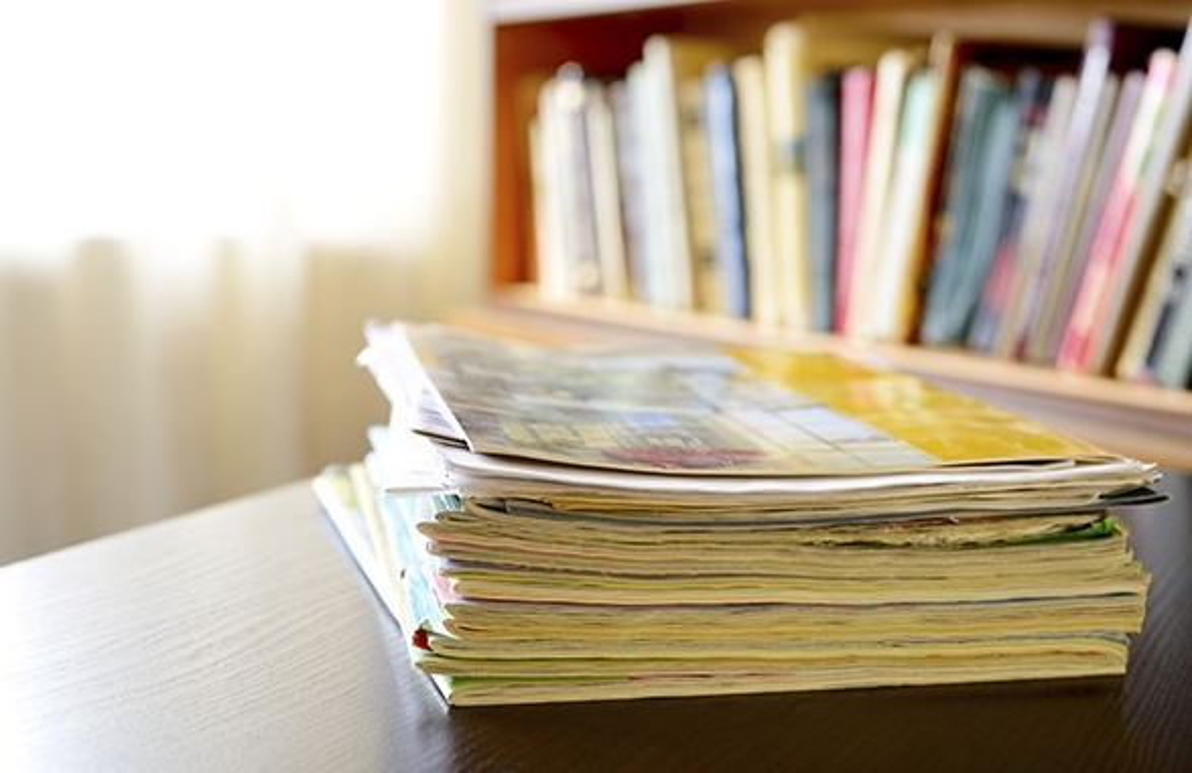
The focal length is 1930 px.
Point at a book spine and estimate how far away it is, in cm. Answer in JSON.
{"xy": [1113, 224], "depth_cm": 118.4}
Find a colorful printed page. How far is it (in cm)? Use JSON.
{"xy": [703, 410], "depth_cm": 80.2}
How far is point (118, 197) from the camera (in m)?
1.356
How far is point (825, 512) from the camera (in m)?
0.700
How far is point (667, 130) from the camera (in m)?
1.472
